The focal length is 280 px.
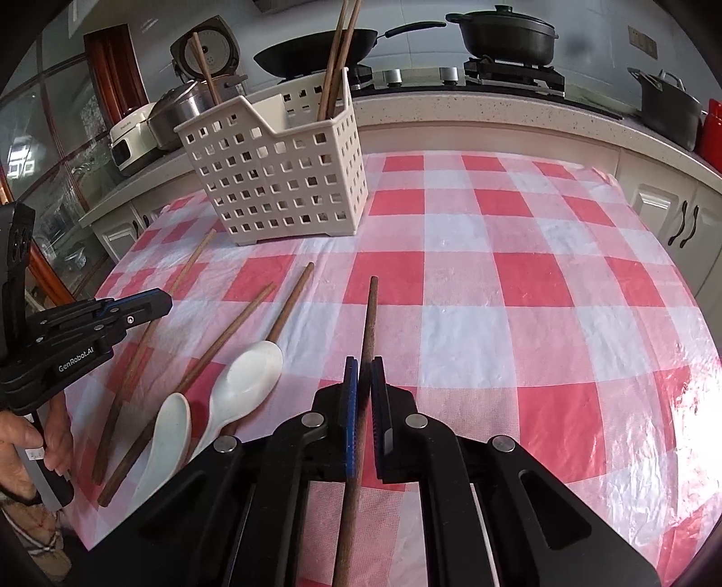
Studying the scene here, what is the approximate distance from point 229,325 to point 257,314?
2.6 cm

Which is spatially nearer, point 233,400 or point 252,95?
point 233,400

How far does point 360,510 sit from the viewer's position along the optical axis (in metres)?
0.104

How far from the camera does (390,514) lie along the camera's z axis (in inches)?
3.97

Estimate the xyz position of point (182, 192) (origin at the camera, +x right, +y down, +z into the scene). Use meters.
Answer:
(-0.403, -0.237, 0.495)

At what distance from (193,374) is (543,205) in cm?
35.9

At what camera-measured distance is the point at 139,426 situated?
0.146m

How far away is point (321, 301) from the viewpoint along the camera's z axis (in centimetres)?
20.0

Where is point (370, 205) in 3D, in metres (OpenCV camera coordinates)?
(0.008, -0.099, 0.284)

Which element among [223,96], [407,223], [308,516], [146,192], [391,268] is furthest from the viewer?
[223,96]

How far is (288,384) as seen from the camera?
0.519 ft

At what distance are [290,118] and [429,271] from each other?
8.05 inches

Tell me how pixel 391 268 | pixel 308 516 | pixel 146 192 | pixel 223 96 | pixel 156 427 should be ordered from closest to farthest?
1. pixel 308 516
2. pixel 156 427
3. pixel 391 268
4. pixel 146 192
5. pixel 223 96

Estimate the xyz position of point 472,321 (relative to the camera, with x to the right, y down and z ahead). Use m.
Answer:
(0.069, 0.014, 0.166)

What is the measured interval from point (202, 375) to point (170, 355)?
4.9cm

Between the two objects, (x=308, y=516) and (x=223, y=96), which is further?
(x=223, y=96)

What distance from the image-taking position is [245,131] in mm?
178

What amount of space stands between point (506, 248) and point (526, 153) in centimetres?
26.4

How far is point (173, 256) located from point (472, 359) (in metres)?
0.365

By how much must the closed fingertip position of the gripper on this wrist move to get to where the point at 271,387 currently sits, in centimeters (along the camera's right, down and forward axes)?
(-5.5, 1.6, 2.3)

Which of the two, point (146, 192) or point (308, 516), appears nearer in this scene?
point (308, 516)

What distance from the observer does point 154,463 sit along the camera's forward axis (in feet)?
0.372

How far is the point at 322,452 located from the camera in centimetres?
6.7

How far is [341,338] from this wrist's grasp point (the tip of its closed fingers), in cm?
5.0

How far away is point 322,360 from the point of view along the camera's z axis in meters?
0.166

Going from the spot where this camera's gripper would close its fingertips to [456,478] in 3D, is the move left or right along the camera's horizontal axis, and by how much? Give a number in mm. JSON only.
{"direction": "right", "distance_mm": 20}

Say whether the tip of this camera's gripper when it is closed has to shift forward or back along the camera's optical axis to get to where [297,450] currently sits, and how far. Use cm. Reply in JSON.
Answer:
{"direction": "back", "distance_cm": 6.8}
